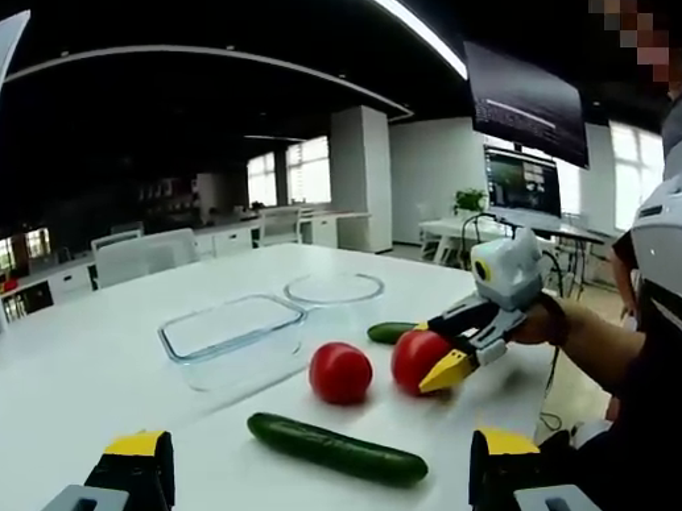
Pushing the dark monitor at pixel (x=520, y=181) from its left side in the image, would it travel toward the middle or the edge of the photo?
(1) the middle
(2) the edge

2

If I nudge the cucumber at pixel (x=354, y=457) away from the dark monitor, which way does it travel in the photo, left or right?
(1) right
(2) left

2

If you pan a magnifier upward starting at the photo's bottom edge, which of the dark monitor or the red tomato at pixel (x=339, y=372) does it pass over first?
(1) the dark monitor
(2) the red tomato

2

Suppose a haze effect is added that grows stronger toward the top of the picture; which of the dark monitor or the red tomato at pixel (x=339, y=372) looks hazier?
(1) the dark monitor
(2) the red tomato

1

